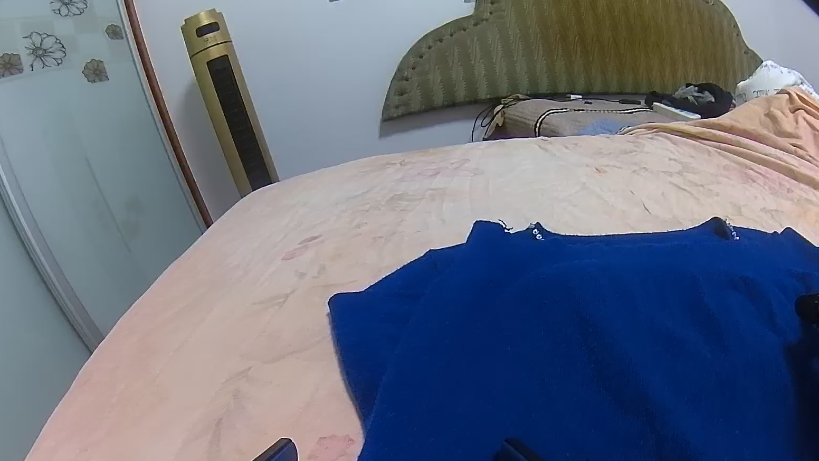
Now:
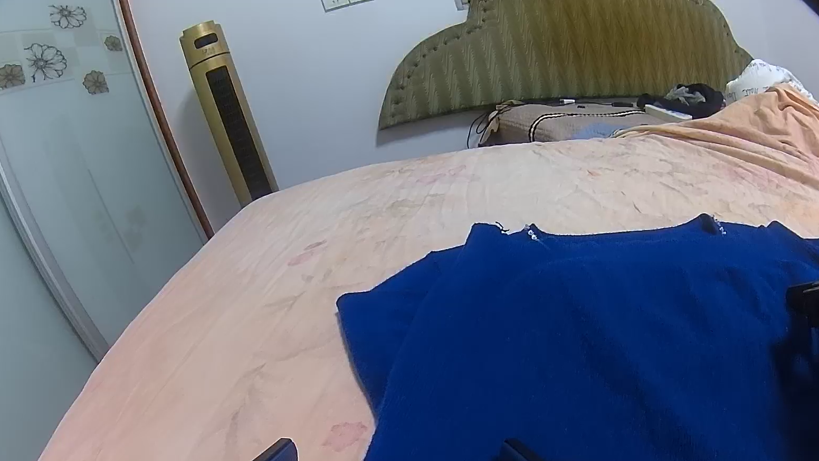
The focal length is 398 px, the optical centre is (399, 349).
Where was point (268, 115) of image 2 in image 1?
[270, 105]
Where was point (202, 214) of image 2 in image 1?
[202, 204]
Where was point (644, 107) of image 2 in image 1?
[651, 105]
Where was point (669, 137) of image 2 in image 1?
[678, 135]
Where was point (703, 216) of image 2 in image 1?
[715, 219]
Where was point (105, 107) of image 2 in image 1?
[105, 95]
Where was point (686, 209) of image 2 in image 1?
[697, 212]
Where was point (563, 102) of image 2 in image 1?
[569, 98]
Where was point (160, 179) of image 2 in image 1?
[160, 168]
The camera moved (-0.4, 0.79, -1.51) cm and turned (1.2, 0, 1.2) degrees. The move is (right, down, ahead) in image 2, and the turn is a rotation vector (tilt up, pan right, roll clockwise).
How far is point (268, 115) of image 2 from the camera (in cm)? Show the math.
In image 1: (270, 105)
Lens distortion: too large to triangulate
Depth by eye ≈ 113.6 cm
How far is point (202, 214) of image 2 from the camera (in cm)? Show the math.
In image 1: (202, 204)
Lens distortion: too large to triangulate
Depth by eye ≈ 128.8 cm
